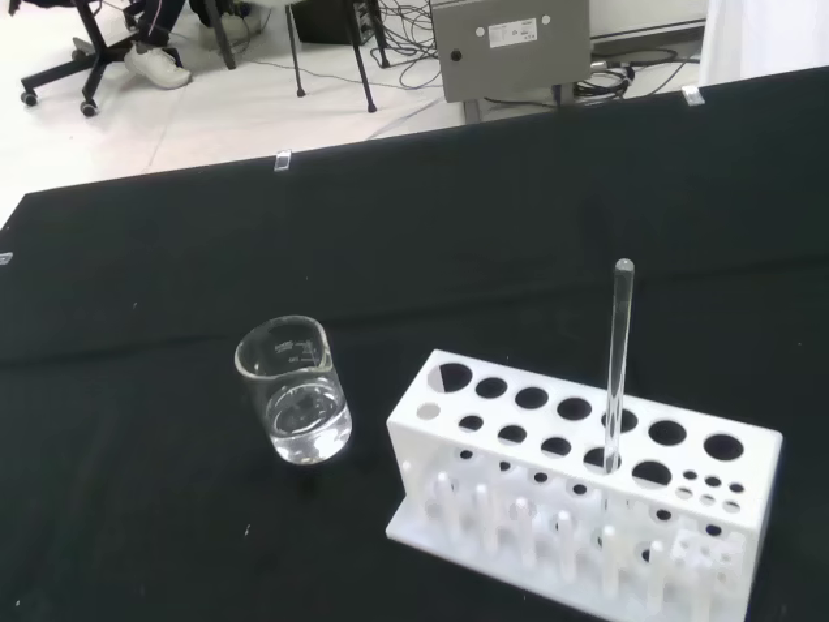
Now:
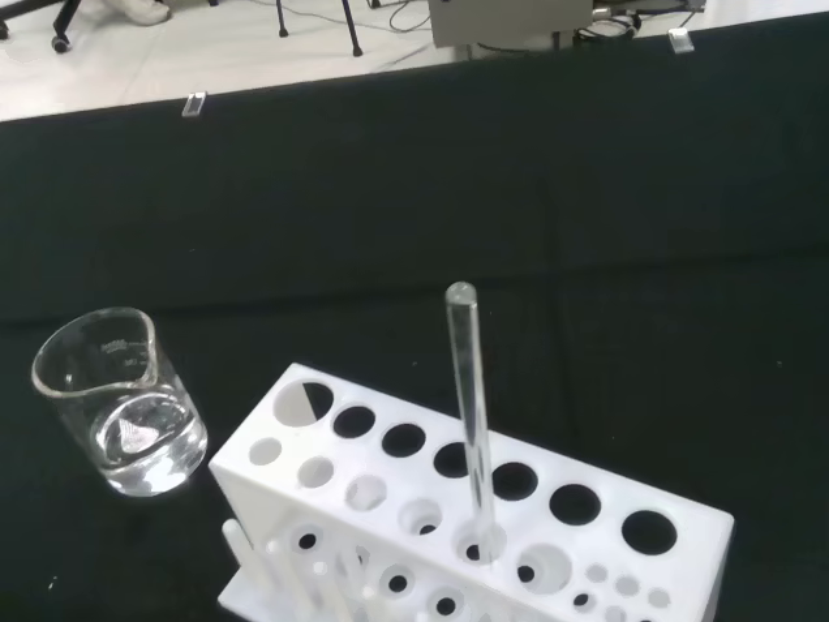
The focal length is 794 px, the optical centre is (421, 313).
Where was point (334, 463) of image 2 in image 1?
[482, 416]
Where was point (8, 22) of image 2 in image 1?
[36, 90]
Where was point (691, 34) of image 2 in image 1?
[701, 90]
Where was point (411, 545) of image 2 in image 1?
[553, 466]
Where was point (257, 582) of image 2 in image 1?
[416, 514]
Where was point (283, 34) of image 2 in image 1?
[301, 94]
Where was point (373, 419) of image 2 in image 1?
[505, 385]
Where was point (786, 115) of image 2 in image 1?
[788, 154]
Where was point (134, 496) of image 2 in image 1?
[300, 463]
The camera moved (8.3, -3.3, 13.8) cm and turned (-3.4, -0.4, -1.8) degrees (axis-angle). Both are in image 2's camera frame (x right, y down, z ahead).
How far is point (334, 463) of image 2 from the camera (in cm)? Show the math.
Same point in image 1: (482, 416)
Lens distortion: small
Corrected for the turn = (482, 416) rotated by (3.4, 0.4, 1.8) degrees = (485, 370)
Parallax in x = 485 - 334 = 151 px
Pixels from centre = 485 - 421 = 64 px
Depth = (focal length × move right - pixels from centre × move ahead) / parallax = (794 × 8.3 - 64 × 13.8) / 151 = (6590.2 - 883.2) / 151 = 5707 / 151 = 37.8 cm
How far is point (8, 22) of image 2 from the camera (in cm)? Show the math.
Same point in image 1: (36, 90)
Lens distortion: small
Corrected for the turn = (36, 90) rotated by (3.4, 0.4, 1.8) degrees = (44, 27)
Parallax in x = 44 - 8 = 36 px
Pixels from centre = 44 - 421 = -377 px
Depth = (focal length × move right - pixels from centre × move ahead) / parallax = (794 × 8.3 - (-377) × 13.8) / 36 = (6590.2 - (-5202.6)) / 36 = 11792.8 / 36 = 327.6 cm
